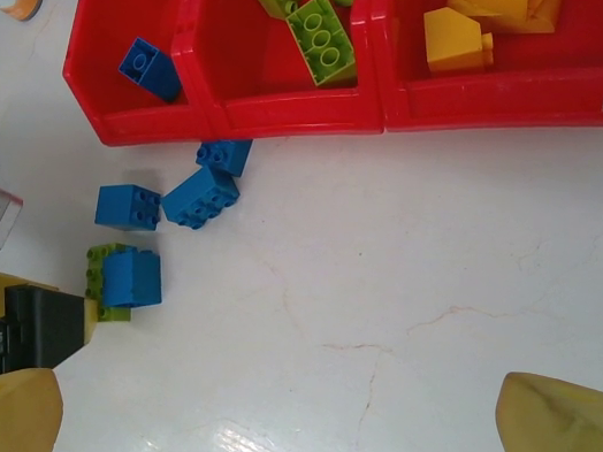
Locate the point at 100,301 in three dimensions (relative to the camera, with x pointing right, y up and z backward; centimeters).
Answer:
(-15.4, -5.8, -33.7)

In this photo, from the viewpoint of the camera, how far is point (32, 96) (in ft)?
1.590

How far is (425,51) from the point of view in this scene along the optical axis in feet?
0.898

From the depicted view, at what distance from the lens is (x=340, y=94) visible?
10.43 inches

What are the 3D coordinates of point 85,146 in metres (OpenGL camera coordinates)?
(-0.210, 0.077, -0.427)

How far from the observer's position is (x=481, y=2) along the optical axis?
256mm

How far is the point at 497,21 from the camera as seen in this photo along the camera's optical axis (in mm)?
262

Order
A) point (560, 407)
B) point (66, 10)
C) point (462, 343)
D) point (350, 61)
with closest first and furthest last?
point (560, 407) → point (462, 343) → point (350, 61) → point (66, 10)

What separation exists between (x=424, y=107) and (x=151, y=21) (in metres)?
0.276

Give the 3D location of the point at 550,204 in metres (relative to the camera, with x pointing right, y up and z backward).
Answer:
(0.134, 0.012, -0.252)

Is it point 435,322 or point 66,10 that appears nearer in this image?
point 435,322

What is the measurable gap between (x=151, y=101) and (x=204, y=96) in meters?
0.115

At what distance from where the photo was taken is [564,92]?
0.222m

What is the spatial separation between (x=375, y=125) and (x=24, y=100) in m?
0.427

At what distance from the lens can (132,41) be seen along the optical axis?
1.251ft

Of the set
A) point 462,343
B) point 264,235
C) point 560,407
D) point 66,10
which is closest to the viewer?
point 560,407

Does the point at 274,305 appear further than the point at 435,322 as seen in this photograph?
Yes

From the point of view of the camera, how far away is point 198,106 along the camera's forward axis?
1.002ft

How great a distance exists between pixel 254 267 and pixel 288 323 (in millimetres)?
47

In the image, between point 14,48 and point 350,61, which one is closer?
point 350,61

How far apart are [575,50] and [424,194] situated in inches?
4.41

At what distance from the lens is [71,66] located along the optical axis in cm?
33.5

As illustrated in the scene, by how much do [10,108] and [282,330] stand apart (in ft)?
1.407
